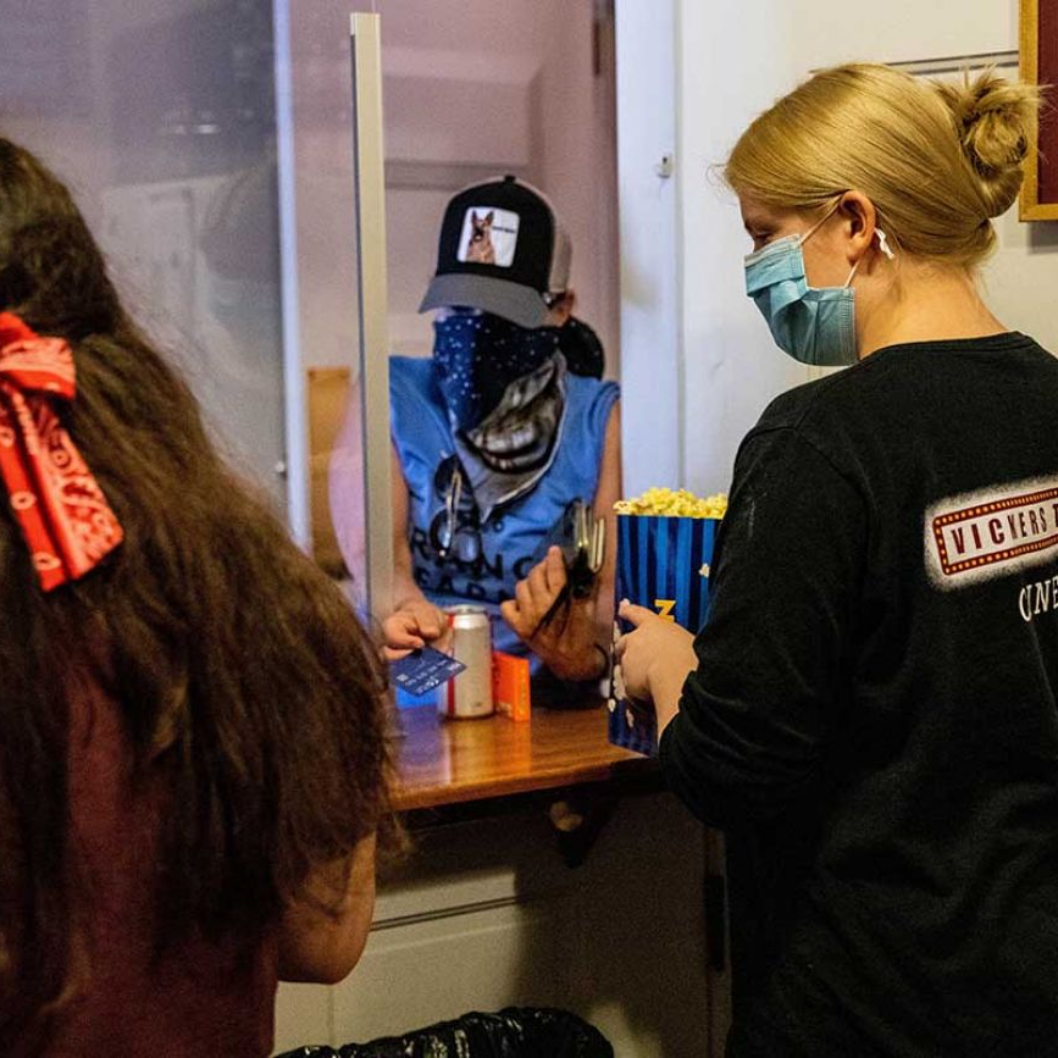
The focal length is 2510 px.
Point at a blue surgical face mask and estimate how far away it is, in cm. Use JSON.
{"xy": [806, 303], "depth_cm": 214.0}
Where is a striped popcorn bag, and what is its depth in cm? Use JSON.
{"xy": [663, 591], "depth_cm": 238.7}
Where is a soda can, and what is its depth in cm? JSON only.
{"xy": [475, 663], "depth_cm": 270.7}
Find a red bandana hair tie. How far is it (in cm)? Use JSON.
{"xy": [34, 446], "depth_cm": 160.7}
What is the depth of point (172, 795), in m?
1.634
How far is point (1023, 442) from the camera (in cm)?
199.4
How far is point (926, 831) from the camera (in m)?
1.991
